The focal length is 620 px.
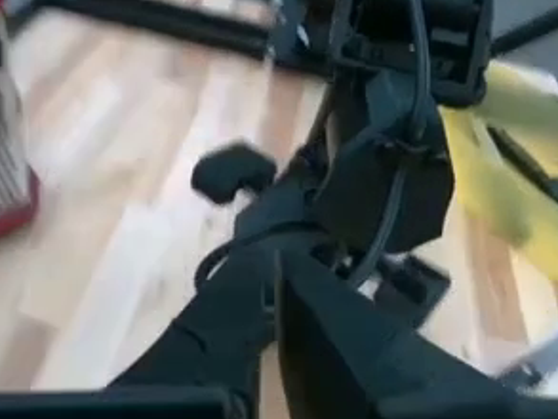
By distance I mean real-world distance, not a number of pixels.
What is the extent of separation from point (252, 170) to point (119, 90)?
311 mm

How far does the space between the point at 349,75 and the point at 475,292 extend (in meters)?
0.283

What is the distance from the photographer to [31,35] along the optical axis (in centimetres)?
73.0

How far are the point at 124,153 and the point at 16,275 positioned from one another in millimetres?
183

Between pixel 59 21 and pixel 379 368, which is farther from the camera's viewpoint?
pixel 59 21

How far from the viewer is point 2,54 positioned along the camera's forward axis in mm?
403

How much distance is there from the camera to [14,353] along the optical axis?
41.2 centimetres

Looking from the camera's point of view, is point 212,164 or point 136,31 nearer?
point 212,164

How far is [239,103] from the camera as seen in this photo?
71.5cm

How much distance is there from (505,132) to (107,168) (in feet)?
1.592

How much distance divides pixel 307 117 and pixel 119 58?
0.796 feet

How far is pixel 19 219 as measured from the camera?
47.8cm

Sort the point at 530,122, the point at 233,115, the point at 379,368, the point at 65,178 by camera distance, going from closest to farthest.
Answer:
the point at 379,368 < the point at 65,178 < the point at 233,115 < the point at 530,122

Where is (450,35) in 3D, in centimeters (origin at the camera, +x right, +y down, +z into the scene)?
(9.8, -10.1, 36.0)

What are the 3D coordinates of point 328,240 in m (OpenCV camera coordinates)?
(0.027, 0.017, 0.354)

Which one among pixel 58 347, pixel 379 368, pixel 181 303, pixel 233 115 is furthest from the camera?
pixel 233 115

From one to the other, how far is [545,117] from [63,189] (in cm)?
56.6

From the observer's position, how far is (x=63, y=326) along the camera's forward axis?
1.434 ft

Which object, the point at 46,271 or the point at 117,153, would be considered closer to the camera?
the point at 46,271

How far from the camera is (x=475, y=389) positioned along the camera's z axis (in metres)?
0.064

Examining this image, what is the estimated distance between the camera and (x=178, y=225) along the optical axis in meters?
0.542

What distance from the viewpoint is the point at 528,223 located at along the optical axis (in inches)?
23.96

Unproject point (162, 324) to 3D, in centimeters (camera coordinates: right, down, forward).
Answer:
(-8.8, 8.6, 46.0)
